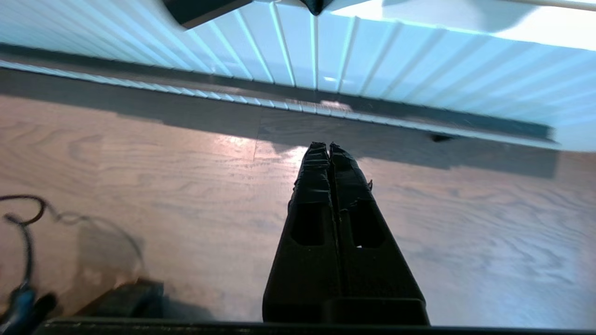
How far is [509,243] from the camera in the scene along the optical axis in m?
0.552

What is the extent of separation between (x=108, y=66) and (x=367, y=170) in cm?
43.2

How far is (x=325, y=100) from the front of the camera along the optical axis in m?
0.302

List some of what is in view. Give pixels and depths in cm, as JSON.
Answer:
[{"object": "handle bar", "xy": [326, 99], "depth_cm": 30.2}]

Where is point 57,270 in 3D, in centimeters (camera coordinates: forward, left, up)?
(60.7, 49.5, -20.8)

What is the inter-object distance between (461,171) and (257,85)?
0.437 metres

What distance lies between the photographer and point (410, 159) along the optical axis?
56.3cm

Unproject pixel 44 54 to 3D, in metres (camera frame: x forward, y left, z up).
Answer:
(0.311, 0.267, 0.119)

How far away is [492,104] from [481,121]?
0.035 metres

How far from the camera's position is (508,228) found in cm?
55.2

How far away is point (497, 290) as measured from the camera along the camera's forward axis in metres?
0.552

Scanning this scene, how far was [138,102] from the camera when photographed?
59.4cm

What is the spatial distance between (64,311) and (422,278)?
0.721 m

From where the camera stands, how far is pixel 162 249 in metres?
0.594

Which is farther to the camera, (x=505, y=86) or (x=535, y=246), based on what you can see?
(x=535, y=246)

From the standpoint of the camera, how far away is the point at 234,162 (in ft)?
1.917
